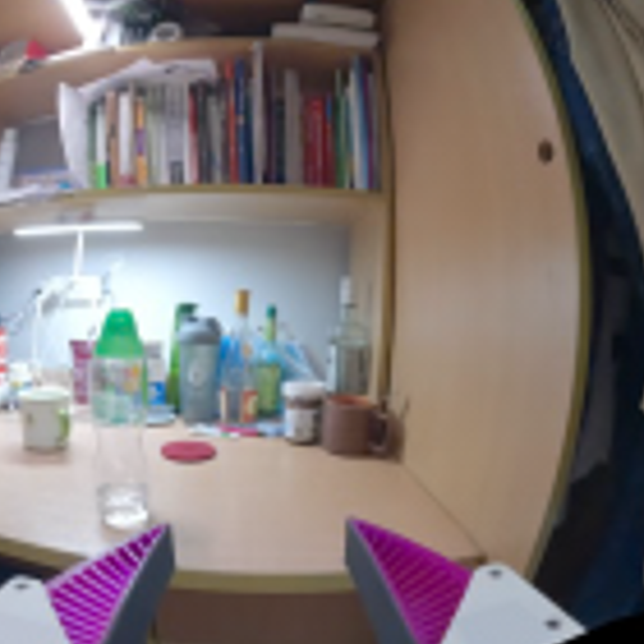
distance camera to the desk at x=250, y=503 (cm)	45.1
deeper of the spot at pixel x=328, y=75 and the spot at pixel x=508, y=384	spot at pixel x=328, y=75
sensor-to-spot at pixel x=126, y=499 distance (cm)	35.4
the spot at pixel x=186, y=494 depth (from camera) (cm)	45.3
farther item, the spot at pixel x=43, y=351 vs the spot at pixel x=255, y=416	spot at pixel x=43, y=351
